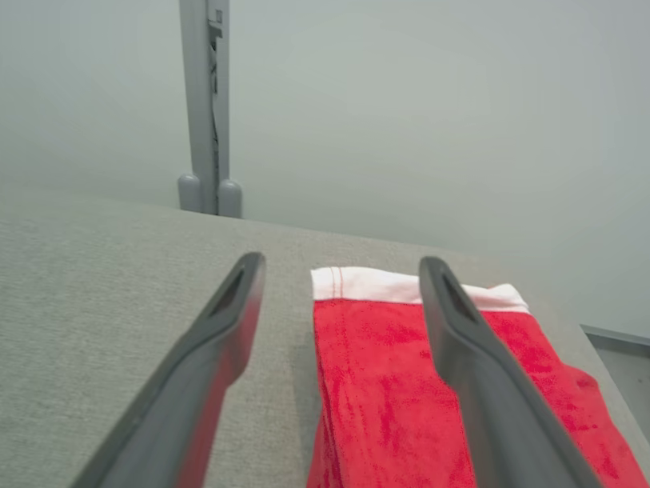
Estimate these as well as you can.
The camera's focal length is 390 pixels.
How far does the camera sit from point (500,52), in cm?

51.5 centimeters

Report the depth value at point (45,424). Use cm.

21.5 centimeters

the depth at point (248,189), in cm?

68.9 centimeters

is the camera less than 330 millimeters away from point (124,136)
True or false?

false

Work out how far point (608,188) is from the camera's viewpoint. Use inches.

24.1 inches

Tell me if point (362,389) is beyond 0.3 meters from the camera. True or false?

false

